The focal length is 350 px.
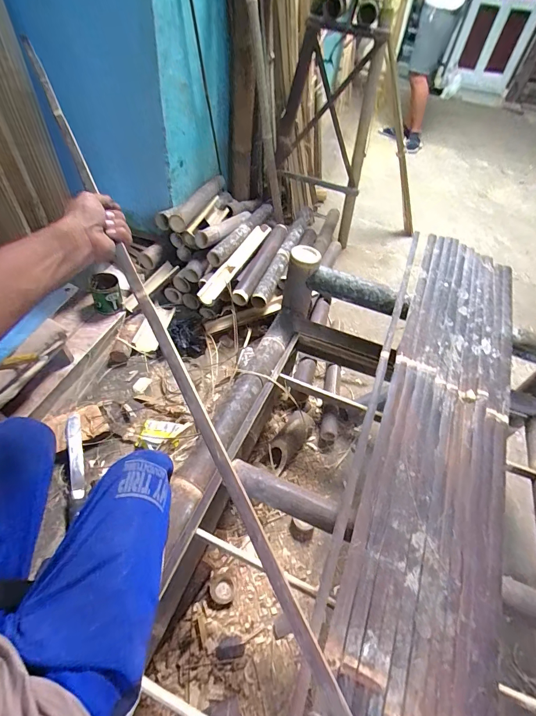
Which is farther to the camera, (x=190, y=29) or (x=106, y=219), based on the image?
(x=190, y=29)

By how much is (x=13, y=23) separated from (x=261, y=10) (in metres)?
0.87

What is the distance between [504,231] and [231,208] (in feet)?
5.10

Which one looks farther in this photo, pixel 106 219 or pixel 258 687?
pixel 258 687

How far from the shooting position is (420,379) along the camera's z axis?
709 millimetres

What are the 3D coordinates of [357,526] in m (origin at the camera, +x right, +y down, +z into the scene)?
(0.142, 0.266, 0.558)

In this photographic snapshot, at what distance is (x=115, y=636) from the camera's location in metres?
0.41

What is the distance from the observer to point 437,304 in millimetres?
827

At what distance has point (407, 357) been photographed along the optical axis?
73.2 centimetres

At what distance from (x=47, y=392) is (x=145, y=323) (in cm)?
37.8

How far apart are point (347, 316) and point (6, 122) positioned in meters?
1.62

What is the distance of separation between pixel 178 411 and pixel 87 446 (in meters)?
0.27

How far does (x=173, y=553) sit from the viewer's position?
0.58 meters

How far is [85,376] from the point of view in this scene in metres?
1.16

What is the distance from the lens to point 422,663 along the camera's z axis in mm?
462

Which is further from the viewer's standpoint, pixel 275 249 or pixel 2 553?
pixel 275 249

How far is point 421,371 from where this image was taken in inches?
28.30

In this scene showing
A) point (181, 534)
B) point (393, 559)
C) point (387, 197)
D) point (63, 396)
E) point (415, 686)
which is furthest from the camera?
point (387, 197)

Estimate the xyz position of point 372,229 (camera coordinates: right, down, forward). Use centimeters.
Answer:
(55.3, -68.0, 187.3)

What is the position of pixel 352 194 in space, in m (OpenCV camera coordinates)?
(0.388, -0.749, 1.622)

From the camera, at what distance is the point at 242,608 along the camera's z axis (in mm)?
820

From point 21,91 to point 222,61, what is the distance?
91.0 centimetres

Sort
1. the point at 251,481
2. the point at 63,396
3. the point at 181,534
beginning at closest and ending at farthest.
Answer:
the point at 181,534
the point at 251,481
the point at 63,396
